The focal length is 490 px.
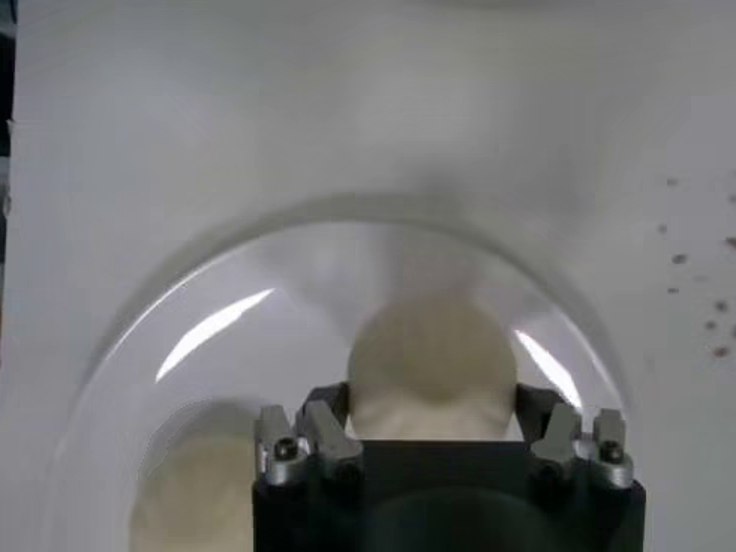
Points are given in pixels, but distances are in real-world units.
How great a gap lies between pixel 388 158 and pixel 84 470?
0.240 meters

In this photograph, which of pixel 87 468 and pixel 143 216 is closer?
pixel 87 468

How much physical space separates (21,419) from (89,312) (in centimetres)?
6.9

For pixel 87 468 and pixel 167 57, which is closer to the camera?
pixel 87 468

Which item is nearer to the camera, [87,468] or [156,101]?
[87,468]

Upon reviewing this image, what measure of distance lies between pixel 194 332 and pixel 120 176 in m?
0.106

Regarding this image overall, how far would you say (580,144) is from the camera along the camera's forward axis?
30.1 cm

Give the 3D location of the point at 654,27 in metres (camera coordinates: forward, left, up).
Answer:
(0.304, -0.187, 0.162)

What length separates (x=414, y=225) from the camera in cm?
29.8

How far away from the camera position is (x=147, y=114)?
305mm

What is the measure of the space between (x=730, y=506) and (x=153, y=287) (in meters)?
0.376

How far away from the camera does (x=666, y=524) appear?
284mm

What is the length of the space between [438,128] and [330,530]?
9.54 inches

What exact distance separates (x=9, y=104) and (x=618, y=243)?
85.3 centimetres

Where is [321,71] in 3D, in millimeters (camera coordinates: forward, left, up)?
(306, 28, 126)

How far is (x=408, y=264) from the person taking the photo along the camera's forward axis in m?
0.281

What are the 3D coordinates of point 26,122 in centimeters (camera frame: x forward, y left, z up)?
(30.5, 20.1, 9.0)

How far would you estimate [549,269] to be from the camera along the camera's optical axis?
0.296 metres

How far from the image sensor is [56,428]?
0.955 feet

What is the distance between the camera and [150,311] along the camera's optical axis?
0.271 metres

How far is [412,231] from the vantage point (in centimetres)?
27.5
